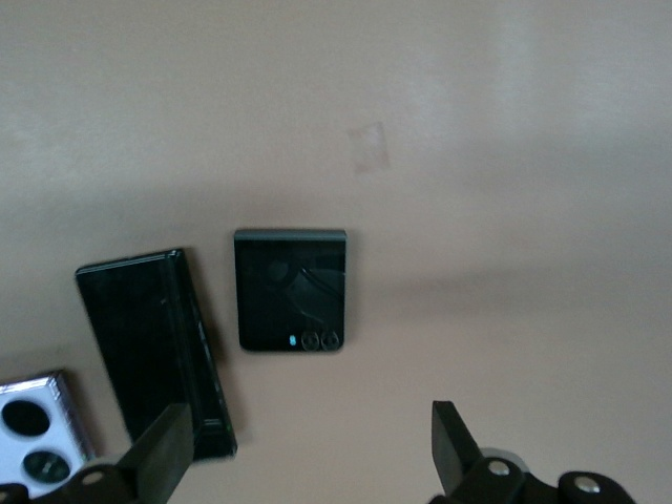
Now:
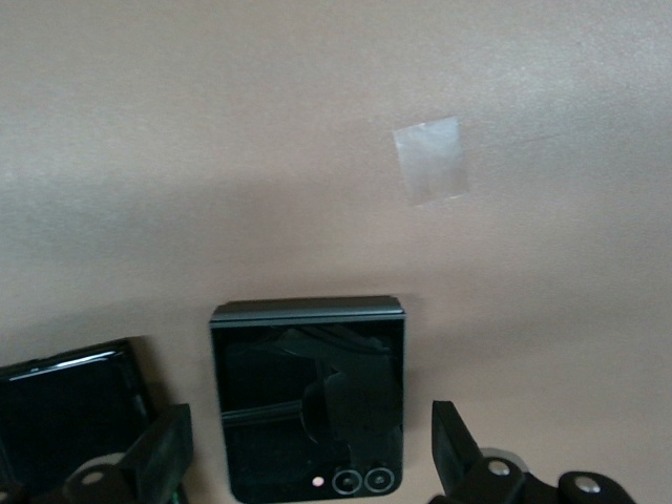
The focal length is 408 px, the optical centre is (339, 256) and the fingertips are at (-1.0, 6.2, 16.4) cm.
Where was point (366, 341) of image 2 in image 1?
[323, 252]
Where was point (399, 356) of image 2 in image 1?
[342, 264]
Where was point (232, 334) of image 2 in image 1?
[246, 243]
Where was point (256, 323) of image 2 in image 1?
[261, 239]
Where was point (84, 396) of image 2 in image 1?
[155, 279]
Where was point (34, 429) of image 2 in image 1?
[124, 297]
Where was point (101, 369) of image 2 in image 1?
[167, 262]
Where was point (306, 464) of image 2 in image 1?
[285, 328]
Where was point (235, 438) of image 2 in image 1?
[244, 309]
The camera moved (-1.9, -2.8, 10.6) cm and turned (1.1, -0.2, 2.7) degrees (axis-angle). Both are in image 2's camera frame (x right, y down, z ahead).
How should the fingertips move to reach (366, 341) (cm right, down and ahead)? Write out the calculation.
Same point in image 1: (323, 252)
Lens distortion: small
With the camera's turn undone = (323, 252) rotated by (-1.1, 0.2, -2.7) degrees = (324, 261)
Disparity in y = 261 - 341 = -80 px
Pixels from centre = 261 - 256 = 5 px
Depth = (focal length * move down - pixels from centre * move ahead) / disparity = (408 * (-2.8) - 5 * 10.6) / (-80) = (-1142.4 - 53) / (-80) = -1195.4 / (-80) = 14.9 cm
Right of the camera = (x - centre x) * depth / focal length = (366 - 339) * 14.9 / 408 = 1.0 cm
Down from the camera = (y - centre y) * depth / focal length = (341 - 256) * 14.9 / 408 = 3.1 cm
Offset = (right, down, depth) - fingertips = (1.0, 3.1, 14.9) - (-1.0, 6.2, 16.4) = (2.0, -3.1, -1.5) cm
Between the fingers? no
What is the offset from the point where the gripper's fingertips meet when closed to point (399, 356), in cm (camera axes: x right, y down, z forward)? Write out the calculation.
Same point in image 1: (342, 264)
Lens distortion: small
With the camera's turn undone = (342, 264) rotated by (-1.1, 0.2, -2.7) degrees = (344, 272)
Disparity in y = 272 - 356 = -84 px
Pixels from centre = 272 - 256 = 16 px
Depth = (focal length * move down - pixels from centre * move ahead) / disparity = (408 * (-2.8) - 16 * 10.6) / (-84) = (-1142.4 - 169.6) / (-84) = -1312 / (-84) = 15.6 cm
Right of the camera = (x - centre x) * depth / focal length = (399 - 339) * 15.6 / 408 = 2.3 cm
Down from the camera = (y - centre y) * depth / focal length = (356 - 256) * 15.6 / 408 = 3.8 cm
Offset = (right, down, depth) - fingertips = (2.3, 3.8, 15.6) - (-1.0, 6.2, 16.4) = (3.3, -2.4, -0.8) cm
Between the fingers? no
